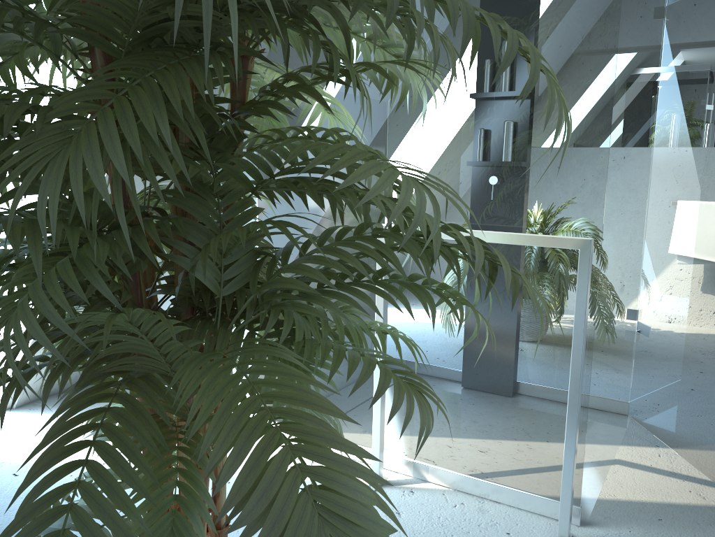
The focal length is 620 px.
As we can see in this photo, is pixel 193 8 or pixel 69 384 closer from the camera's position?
pixel 193 8

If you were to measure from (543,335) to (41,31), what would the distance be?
1526 mm

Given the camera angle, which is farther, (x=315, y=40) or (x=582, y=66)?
(x=582, y=66)

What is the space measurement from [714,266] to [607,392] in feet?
2.70

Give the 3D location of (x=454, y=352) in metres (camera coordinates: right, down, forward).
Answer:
(0.31, 0.27, 1.97)

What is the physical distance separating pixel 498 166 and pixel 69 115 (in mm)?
1407

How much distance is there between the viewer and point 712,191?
213 centimetres

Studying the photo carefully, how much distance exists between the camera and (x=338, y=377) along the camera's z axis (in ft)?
7.27

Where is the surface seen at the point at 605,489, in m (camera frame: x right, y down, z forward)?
(0.82, 0.73, 2.04)

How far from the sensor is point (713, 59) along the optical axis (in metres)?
2.13

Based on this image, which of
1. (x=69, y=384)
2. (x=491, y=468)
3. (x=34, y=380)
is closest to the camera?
(x=491, y=468)

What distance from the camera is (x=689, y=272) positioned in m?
2.26

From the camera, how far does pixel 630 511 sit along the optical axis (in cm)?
192

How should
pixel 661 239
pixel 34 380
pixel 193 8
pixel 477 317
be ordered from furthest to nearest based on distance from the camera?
pixel 34 380, pixel 661 239, pixel 477 317, pixel 193 8

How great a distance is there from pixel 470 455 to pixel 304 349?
134 centimetres

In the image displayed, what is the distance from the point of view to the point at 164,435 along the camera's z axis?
31.3 inches

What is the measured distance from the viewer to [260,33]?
31.7 inches

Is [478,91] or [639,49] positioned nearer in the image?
[478,91]

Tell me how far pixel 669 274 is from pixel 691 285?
142mm

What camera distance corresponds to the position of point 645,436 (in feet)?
8.10

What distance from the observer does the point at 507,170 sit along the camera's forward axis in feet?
5.94

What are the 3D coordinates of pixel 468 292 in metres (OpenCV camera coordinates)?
(0.35, 0.07, 1.92)

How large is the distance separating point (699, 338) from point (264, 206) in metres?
1.63
